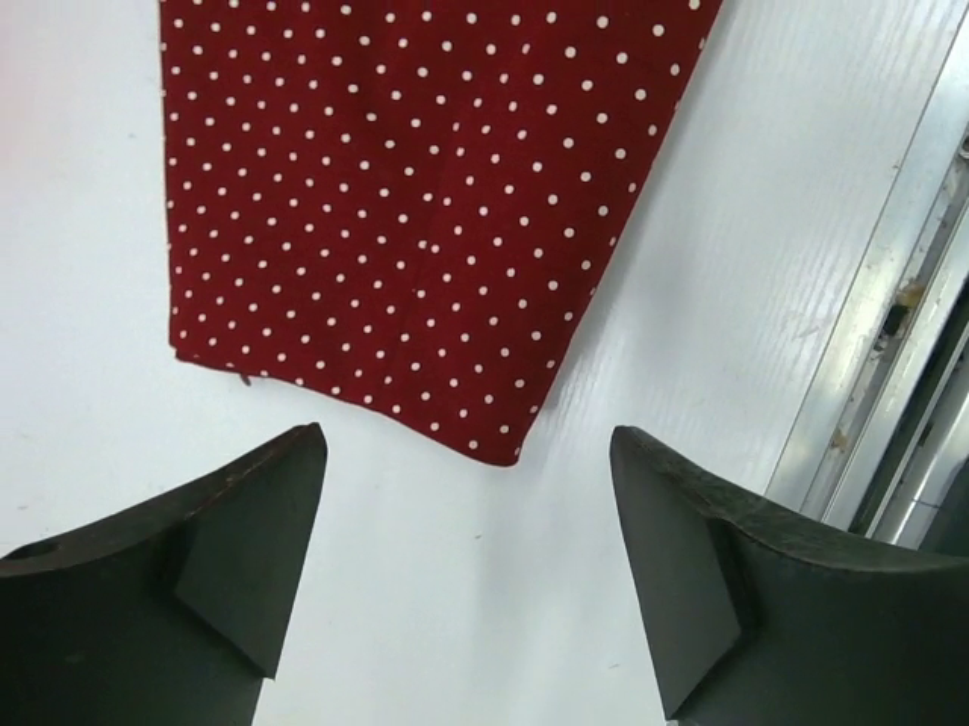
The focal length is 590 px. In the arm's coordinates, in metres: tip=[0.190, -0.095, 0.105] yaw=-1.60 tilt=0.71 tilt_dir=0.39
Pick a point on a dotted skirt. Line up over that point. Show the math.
Dotted skirt: at (405, 180)
Going straight down, the gripper lands at: (548, 360)
Error right in the picture: about -0.060 m
Error up in the picture: about 0.068 m
Picture right, in the arm's axes = (cos(yaw), sin(yaw)) = (cos(-1.60), sin(-1.60)) = (-0.029, -1.000)
Picture up, in the arm's axes = (-sin(yaw), cos(yaw)) = (1.000, -0.029)
Move = error right * picture right + error up * picture up = -0.060 * (-0.029, -1.000) + 0.068 * (1.000, -0.029) = (0.070, 0.058) m
Target = tip + move = (0.190, -0.095) + (0.070, 0.058) = (0.260, -0.037) m
Length of the move = sqrt(0.070^2 + 0.058^2) = 0.091 m
Lined up before the move (within 0.02 m)? 0.091 >= 0.02, so no
